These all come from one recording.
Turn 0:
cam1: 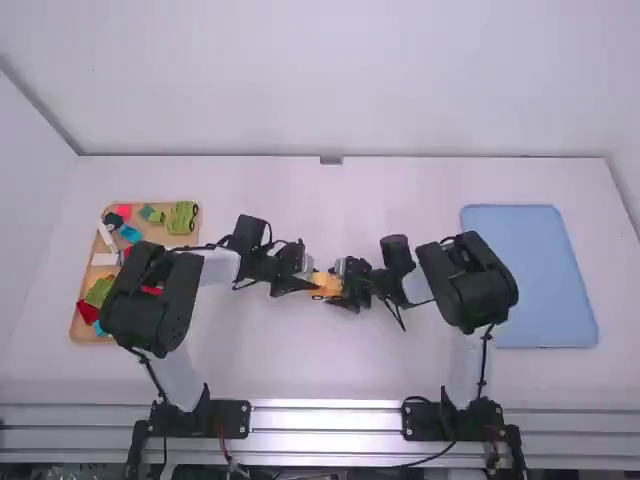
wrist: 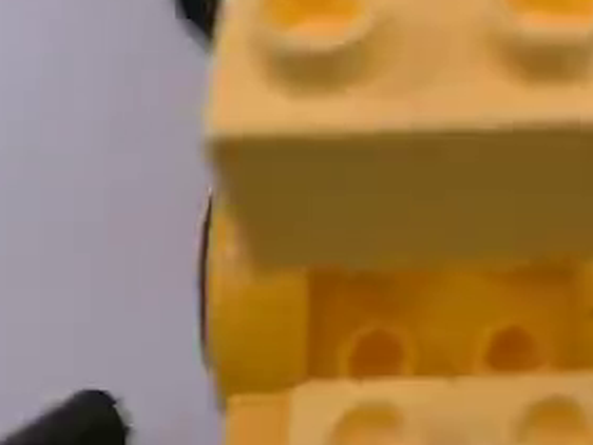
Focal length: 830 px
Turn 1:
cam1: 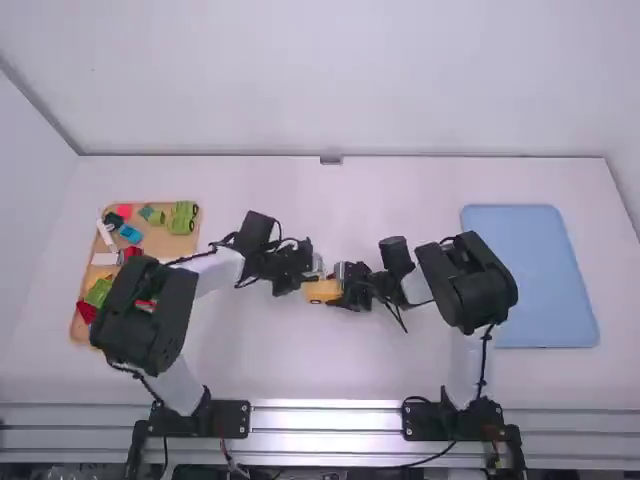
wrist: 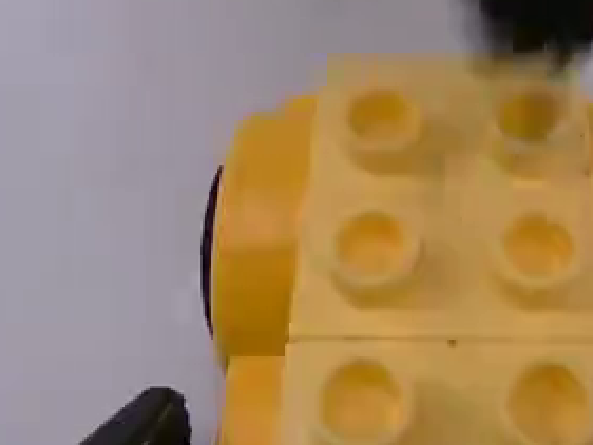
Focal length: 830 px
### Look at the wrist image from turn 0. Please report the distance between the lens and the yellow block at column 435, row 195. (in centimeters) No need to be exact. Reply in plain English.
6 centimeters.

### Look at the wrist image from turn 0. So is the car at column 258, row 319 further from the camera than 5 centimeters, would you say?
yes

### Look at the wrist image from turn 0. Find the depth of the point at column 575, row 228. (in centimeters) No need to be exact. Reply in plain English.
Approximately 6 centimeters.

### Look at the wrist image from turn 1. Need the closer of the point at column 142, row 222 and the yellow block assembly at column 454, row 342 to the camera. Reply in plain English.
The yellow block assembly at column 454, row 342 is nearer.

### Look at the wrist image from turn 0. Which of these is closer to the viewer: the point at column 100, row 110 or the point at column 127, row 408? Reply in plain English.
Closer: the point at column 127, row 408

